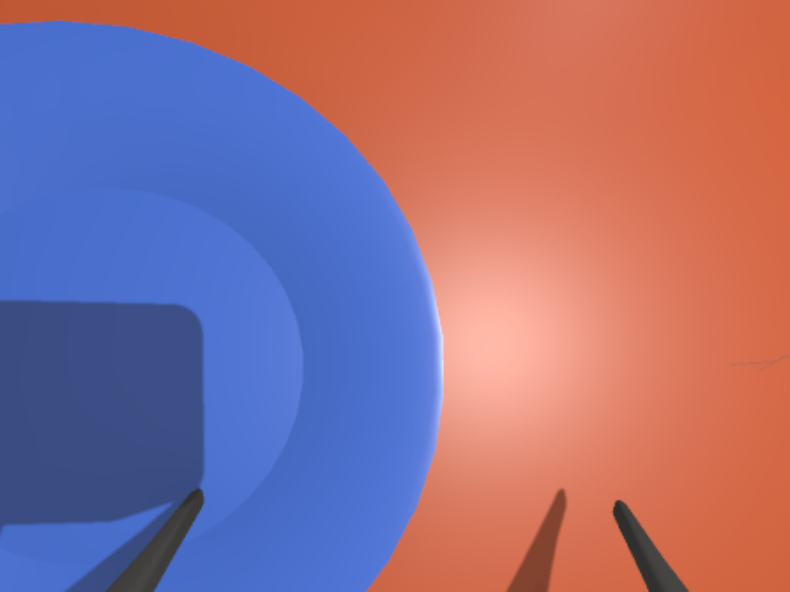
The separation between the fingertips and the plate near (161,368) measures 75 mm.
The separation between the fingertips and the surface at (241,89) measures 117 mm.
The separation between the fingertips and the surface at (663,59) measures 168 mm.
